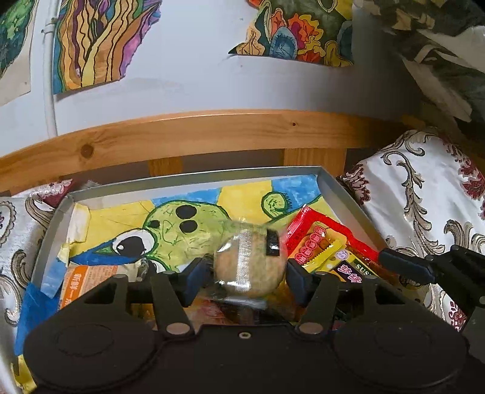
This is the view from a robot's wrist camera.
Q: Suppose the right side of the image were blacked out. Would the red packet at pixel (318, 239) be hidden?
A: Yes.
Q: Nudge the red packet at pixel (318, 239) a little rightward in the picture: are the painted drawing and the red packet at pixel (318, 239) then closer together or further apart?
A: Further apart.
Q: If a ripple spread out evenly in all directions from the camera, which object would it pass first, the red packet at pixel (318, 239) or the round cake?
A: The round cake.
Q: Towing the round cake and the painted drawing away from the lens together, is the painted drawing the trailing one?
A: No.
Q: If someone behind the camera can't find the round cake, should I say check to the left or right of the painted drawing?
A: Right.
